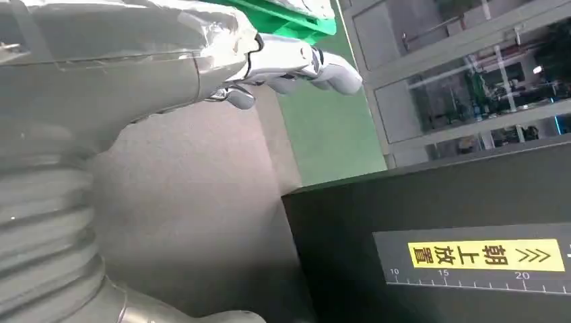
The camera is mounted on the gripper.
The point at <151, 161> is it farther from camera than the point at <340, 196>?
No
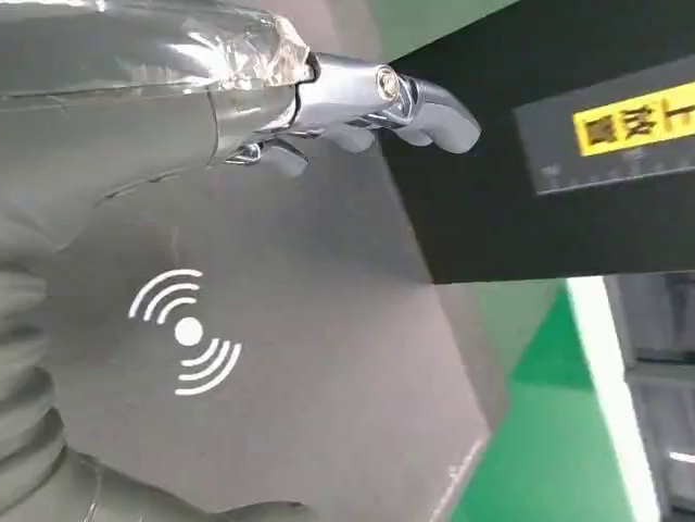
The point at <425, 70> is it farther from camera than the point at <567, 35>?
Yes
